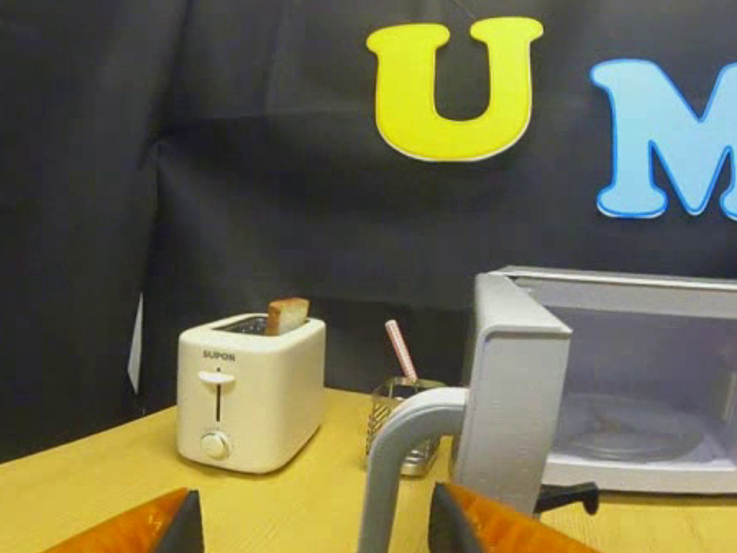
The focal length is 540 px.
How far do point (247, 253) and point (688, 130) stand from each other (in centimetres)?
81.5

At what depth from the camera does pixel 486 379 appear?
14.9cm

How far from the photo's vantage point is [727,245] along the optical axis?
697mm

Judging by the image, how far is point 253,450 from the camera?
20.31 inches

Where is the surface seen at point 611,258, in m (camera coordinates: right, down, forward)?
(0.378, -0.033, 0.775)

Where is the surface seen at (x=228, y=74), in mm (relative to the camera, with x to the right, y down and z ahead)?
(-278, -478, 1007)

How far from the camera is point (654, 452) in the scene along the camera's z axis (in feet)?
1.626

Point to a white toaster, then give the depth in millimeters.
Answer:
(248, 391), 512 millimeters

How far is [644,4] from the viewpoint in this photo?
2.419 ft

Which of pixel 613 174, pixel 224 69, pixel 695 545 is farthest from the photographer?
pixel 224 69

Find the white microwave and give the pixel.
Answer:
(683,386)

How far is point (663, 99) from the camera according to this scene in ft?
2.392

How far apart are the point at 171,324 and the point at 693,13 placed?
3.977 ft

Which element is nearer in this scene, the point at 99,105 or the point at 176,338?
the point at 99,105

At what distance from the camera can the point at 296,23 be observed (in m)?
0.983

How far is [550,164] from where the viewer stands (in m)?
0.809

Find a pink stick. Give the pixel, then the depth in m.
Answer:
(399, 348), 0.666 m

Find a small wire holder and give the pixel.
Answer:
(383, 412)

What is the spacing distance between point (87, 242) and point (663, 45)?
1093 mm

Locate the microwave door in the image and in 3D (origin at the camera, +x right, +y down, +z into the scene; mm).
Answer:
(511,411), at (42, 44, 148)

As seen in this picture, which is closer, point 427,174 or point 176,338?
point 427,174

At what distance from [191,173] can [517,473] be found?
3.304 feet
